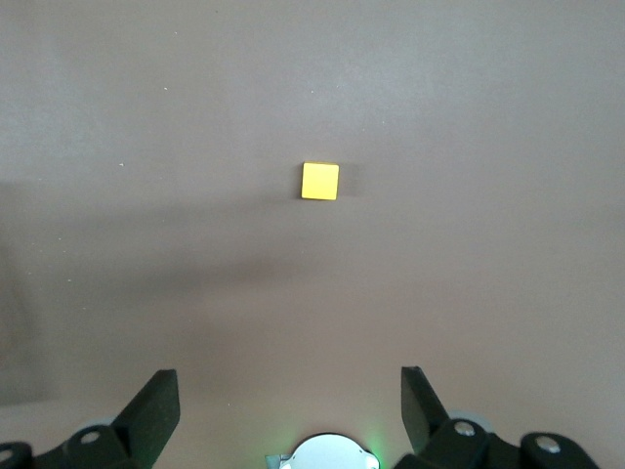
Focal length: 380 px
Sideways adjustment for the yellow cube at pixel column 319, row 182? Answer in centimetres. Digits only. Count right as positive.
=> 2.1
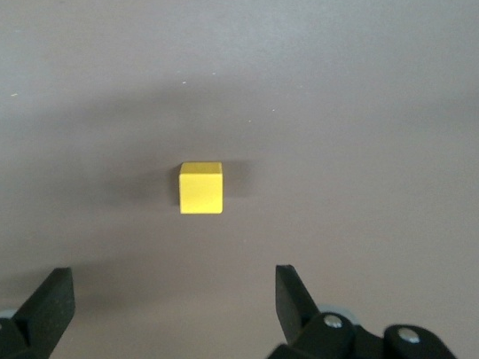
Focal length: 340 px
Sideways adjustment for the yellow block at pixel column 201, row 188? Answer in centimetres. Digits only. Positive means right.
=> 1.8
